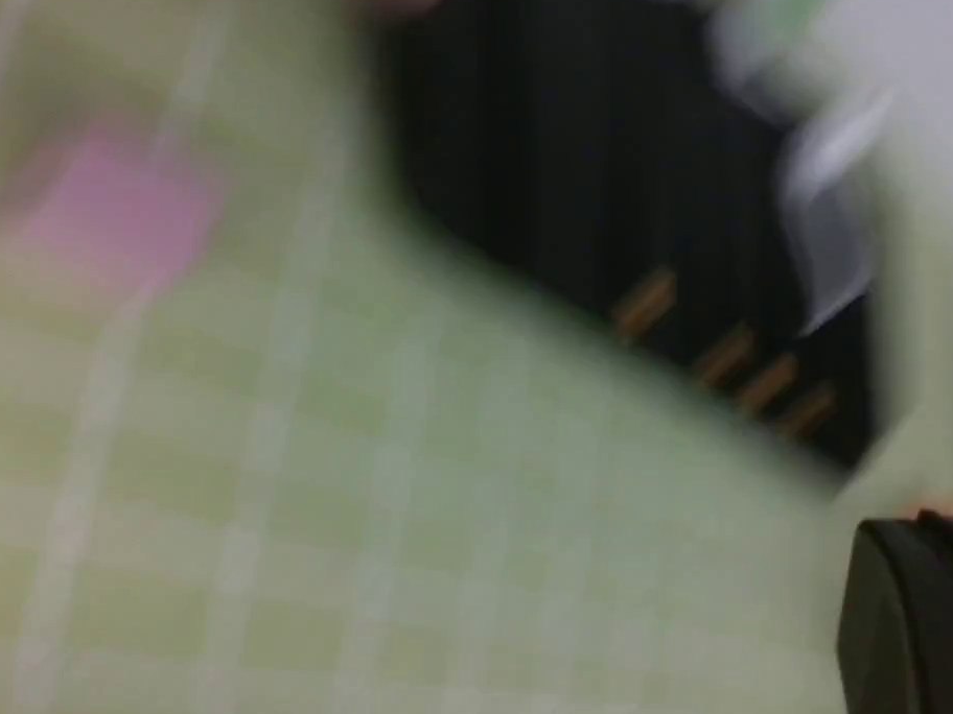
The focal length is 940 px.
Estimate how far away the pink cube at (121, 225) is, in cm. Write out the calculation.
Actual size ≈ 4.5 cm
Edge pixels: (19, 174), (192, 260)
Apparent size = √((192 - 19)² + (260 - 174)²) = 193 px
Distance = focal length · actual size / apparent size = 940 · 4.5 / 193 = 21.9 cm
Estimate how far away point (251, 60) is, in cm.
30.2
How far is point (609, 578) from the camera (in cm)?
41.6
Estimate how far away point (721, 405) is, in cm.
52.1
